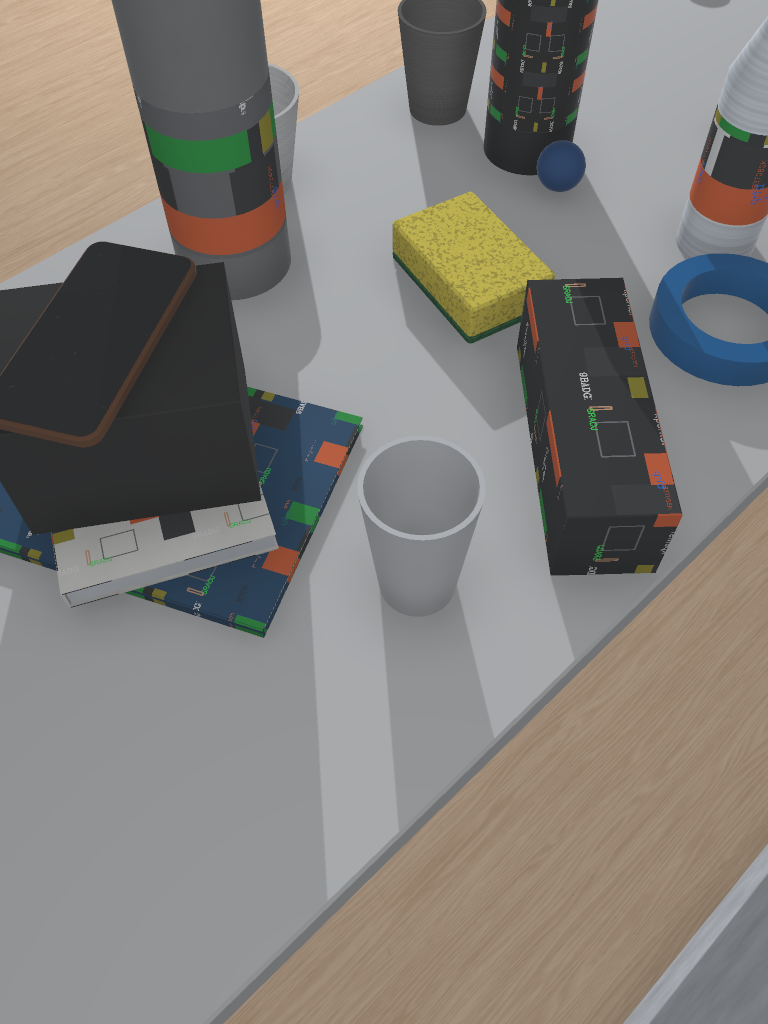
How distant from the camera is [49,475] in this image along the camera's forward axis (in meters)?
0.506

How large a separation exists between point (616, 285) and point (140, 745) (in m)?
0.415

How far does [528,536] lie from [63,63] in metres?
1.998

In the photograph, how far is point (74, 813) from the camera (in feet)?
1.585

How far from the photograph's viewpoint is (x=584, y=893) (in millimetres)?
1081

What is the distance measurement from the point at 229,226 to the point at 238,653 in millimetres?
303

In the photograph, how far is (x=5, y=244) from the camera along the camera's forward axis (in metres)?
1.735

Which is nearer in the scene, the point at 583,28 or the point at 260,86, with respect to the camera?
the point at 260,86

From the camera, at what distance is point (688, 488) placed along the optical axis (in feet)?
1.955

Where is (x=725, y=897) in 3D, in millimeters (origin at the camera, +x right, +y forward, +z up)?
(399, 1069, -450)

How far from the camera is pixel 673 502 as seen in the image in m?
0.511

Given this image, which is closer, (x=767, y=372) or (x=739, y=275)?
(x=767, y=372)

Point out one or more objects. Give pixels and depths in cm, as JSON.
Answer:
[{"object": "phone", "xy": [92, 343], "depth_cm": 49.8}, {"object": "cup", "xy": [440, 56], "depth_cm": 75.8}]

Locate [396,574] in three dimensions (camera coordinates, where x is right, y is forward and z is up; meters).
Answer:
(0.007, 0.500, -0.034)

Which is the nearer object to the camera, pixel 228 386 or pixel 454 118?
pixel 228 386

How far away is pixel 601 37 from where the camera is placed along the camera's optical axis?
0.898 m

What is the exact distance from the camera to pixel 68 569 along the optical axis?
1.758ft

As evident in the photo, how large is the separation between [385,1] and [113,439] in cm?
210.4
